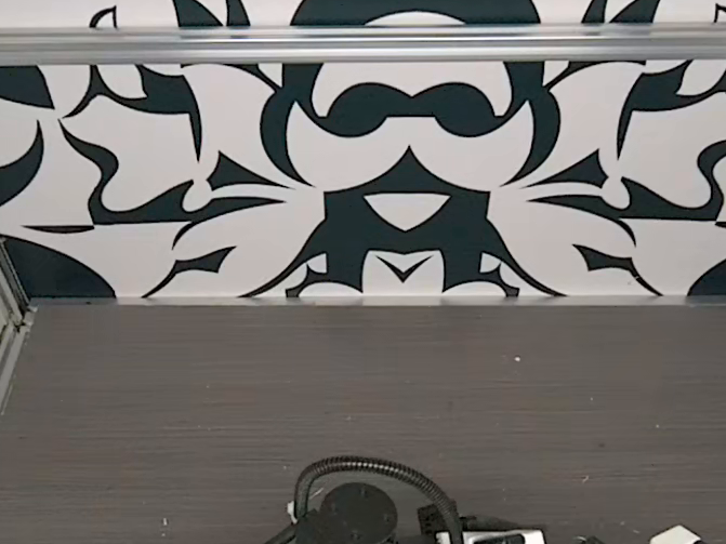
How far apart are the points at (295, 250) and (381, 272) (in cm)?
13.4
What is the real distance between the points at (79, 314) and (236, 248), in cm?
26.1
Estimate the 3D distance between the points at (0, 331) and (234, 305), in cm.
36.6
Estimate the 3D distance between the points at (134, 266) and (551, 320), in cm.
64.1
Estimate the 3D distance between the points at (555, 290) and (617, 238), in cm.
12.9
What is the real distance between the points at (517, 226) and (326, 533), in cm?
74.3
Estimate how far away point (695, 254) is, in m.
1.227
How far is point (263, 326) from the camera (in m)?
1.253
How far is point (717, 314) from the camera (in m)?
1.262
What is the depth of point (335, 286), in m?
1.270
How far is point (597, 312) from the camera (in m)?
1.257
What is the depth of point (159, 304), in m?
1.270
